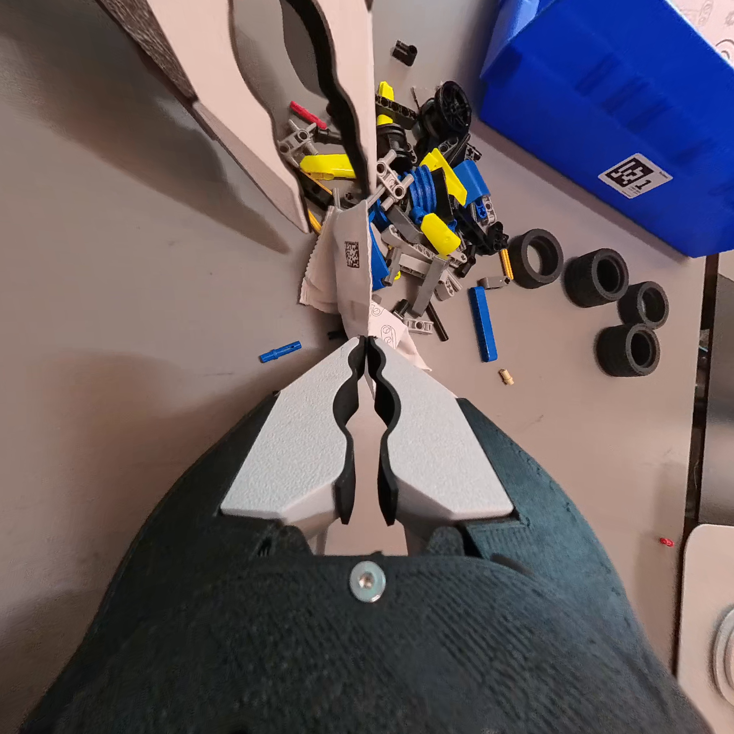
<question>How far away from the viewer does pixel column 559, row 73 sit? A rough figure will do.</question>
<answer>0.19 metres</answer>
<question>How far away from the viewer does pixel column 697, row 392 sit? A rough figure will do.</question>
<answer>0.31 metres</answer>
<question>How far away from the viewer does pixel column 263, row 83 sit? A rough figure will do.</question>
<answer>0.19 metres</answer>
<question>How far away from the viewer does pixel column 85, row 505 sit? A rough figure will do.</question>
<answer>0.15 metres</answer>
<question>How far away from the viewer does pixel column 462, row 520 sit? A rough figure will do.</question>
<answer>0.06 metres</answer>
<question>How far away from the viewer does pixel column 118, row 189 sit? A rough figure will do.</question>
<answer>0.16 metres</answer>
